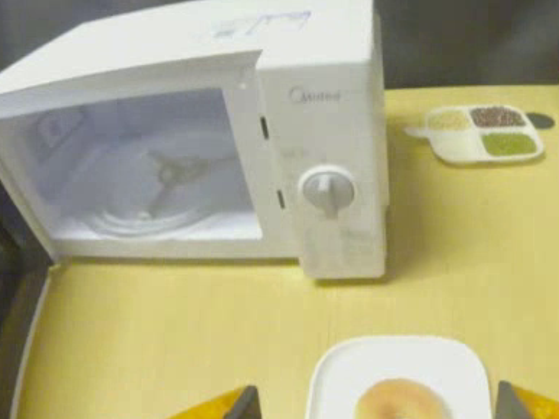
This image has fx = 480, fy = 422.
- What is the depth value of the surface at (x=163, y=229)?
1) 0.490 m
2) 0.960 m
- 1
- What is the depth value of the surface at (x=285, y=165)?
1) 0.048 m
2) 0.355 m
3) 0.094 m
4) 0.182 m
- 2
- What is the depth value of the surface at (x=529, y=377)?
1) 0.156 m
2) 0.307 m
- 2
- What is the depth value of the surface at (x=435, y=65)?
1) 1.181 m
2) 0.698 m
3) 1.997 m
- 2
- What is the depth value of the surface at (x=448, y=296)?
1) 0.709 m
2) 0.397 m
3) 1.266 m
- 2
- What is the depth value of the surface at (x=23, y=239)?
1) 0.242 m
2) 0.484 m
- 2
